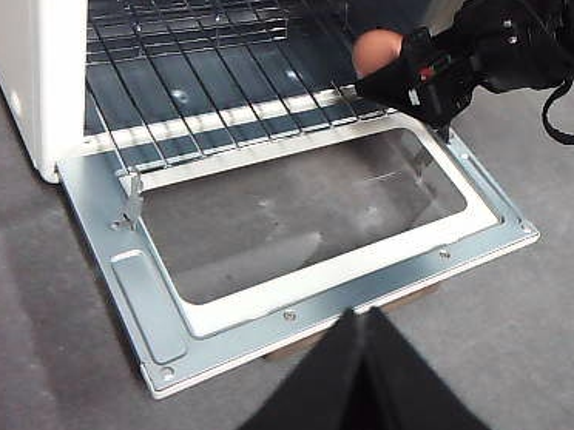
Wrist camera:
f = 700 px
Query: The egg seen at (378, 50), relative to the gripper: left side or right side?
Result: Right.
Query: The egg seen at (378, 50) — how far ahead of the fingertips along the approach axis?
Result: 40.3 centimeters.
